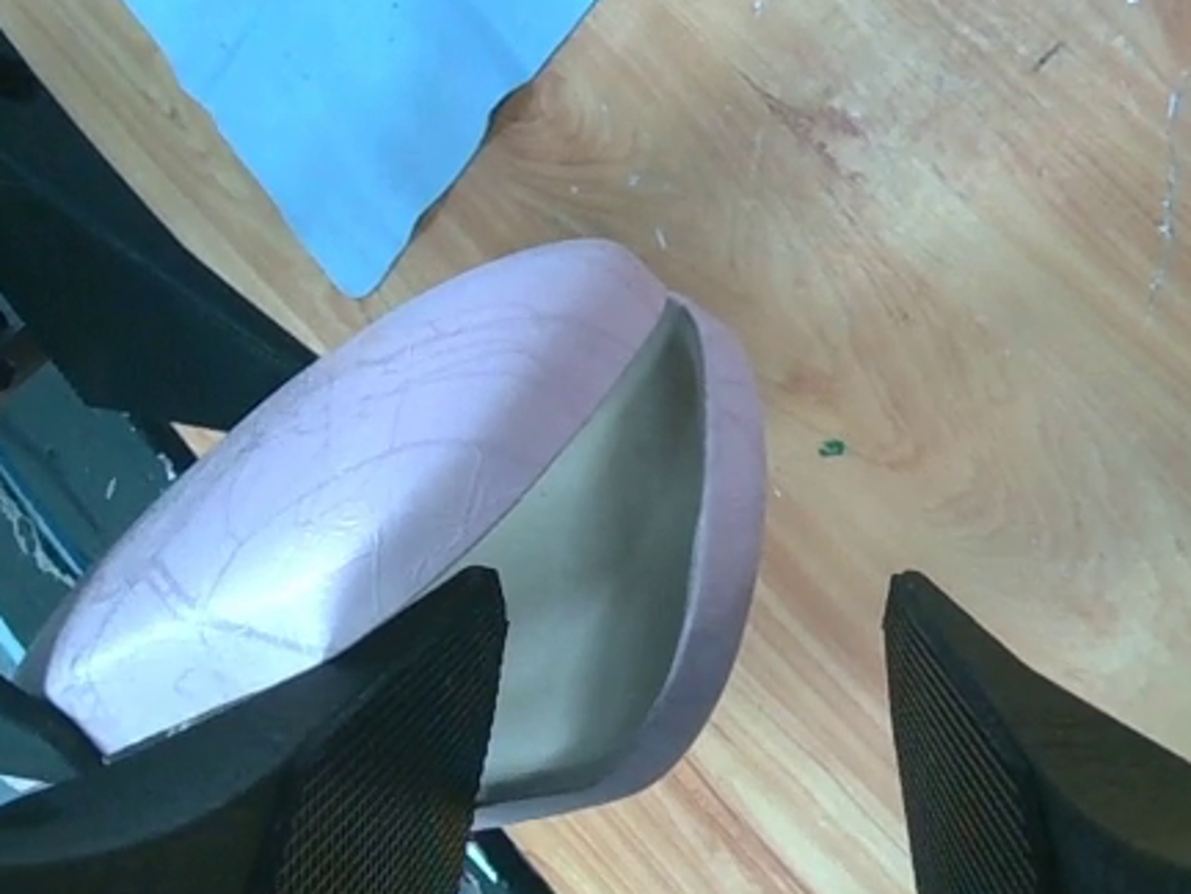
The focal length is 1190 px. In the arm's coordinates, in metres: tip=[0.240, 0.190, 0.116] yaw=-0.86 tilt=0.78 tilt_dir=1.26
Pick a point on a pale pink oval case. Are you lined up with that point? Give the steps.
Pale pink oval case: pixel (519, 437)
Where the gripper would land if lowered vertically: (947, 437)
Error right in the image ≈ -0.016 m
Error up in the image ≈ 0.021 m
Image right, in the arm's axes = (cos(yaw), sin(yaw)) = (cos(-0.86), sin(-0.86)) = (0.652, -0.758)
Image up, in the arm's axes = (-sin(yaw), cos(yaw)) = (0.758, 0.652)
Move = error right × image right + error up × image up = -0.016 × (0.652, -0.758) + 0.021 × (0.758, 0.652) = (0.005, 0.026) m
Target = tip + move = (0.240, 0.190) + (0.005, 0.026) = (0.245, 0.216) m
Length of the move = √(0.005² + 0.026²) = 0.026 m
Lined up (within 0.02 m)? 0.026 ≥ 0.02, so no
